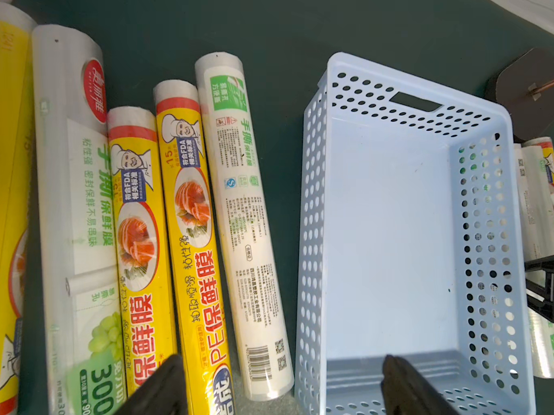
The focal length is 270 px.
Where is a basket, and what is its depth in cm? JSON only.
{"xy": [411, 286], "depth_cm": 34.0}
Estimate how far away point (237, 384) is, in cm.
26.6
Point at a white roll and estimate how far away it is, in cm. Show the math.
Position in the image: (228, 129)
Edges: (215, 52), (272, 398)
Apparent span = sqrt((272 - 215)**2 + (398 - 52)**2) = 351 px
Actual span ~ 29.3 cm
Depth = focal length * actual span / apparent span = 270 * 29.3 / 351 = 22.5 cm
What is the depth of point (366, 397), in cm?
29.4
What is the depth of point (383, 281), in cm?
32.9
